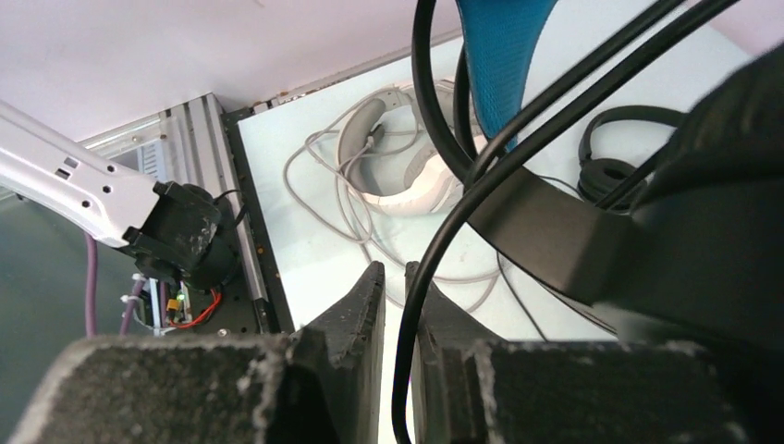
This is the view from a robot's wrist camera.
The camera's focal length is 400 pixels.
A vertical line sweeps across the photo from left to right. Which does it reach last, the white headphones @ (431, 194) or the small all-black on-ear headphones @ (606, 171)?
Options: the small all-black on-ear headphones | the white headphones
the small all-black on-ear headphones
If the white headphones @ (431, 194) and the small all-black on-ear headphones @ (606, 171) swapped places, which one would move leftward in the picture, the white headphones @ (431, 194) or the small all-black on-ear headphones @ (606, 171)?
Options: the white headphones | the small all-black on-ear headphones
the small all-black on-ear headphones
